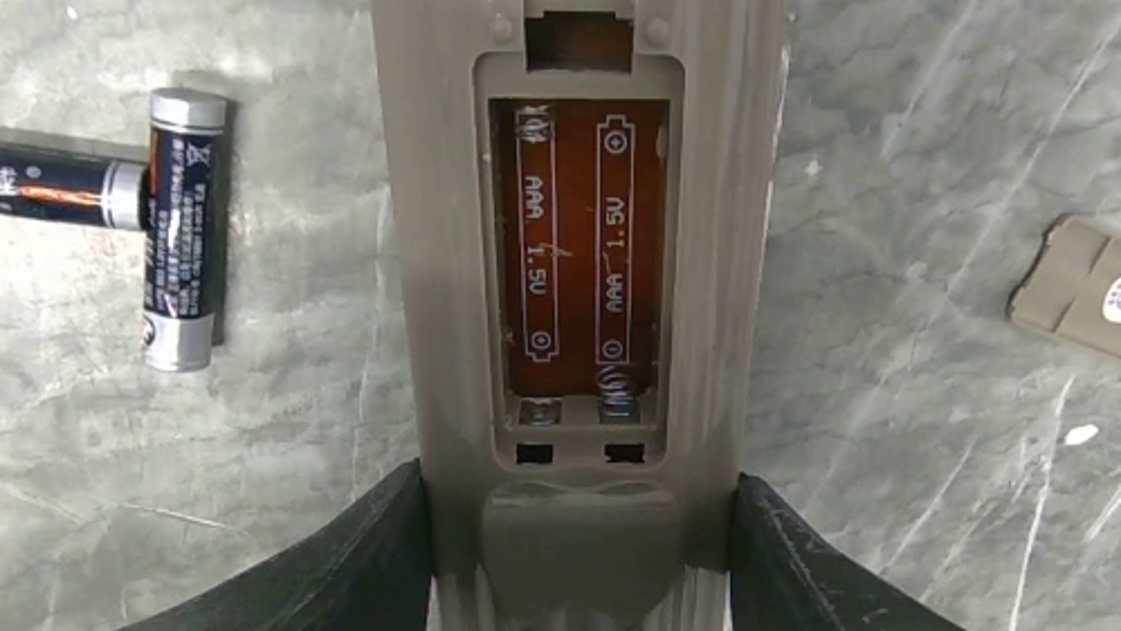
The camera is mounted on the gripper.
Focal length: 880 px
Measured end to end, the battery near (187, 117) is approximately four centimetres.
